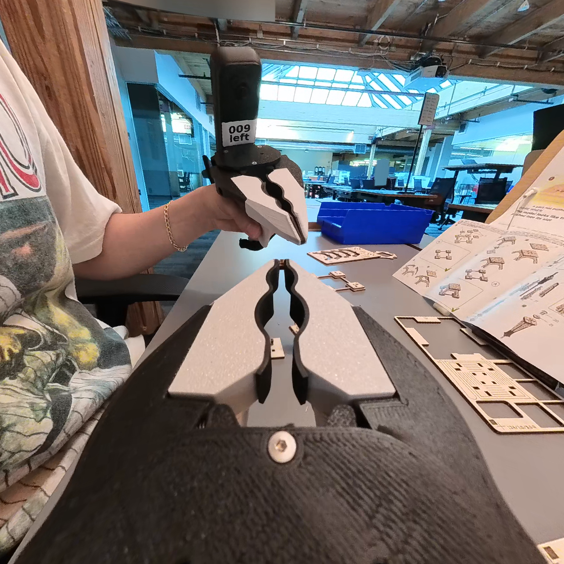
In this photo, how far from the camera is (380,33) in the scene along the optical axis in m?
3.789

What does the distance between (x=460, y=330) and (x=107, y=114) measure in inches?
40.52

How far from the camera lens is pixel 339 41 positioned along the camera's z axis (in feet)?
13.760

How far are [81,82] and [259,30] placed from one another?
199.04 inches

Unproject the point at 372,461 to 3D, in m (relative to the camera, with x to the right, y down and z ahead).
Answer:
(0.018, 0.036, 0.048)

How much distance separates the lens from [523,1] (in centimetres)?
351.4

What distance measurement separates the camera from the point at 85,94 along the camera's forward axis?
645 millimetres

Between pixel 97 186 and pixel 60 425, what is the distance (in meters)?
0.811

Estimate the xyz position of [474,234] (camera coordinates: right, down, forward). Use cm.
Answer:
(33.6, -8.2, 41.2)

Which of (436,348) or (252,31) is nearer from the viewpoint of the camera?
(436,348)

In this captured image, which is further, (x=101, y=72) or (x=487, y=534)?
(x=101, y=72)

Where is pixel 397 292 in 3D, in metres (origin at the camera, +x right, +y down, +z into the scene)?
(0.202, 0.018, 0.414)

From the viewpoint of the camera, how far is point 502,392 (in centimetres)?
21.9

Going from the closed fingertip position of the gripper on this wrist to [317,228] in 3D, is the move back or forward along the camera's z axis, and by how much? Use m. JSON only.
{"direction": "forward", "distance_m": 0.753}

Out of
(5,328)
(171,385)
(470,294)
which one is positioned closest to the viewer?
(171,385)

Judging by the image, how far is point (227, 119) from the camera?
24.1 cm

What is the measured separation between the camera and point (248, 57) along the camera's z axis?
0.205 m

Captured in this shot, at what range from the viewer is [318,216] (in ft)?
2.786

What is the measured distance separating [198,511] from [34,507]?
0.214 meters

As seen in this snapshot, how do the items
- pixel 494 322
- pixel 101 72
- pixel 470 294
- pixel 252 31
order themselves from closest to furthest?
pixel 494 322
pixel 470 294
pixel 101 72
pixel 252 31

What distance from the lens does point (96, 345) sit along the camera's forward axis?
252mm

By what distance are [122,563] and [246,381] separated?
37mm

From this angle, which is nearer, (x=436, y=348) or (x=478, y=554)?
(x=478, y=554)

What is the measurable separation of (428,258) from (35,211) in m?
0.551

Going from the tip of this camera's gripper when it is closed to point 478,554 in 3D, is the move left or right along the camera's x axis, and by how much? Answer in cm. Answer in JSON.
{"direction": "right", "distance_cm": 3.1}

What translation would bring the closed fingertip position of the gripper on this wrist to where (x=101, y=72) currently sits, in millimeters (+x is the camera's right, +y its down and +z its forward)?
(-523, -595, 534)

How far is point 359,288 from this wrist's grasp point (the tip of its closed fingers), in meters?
0.295
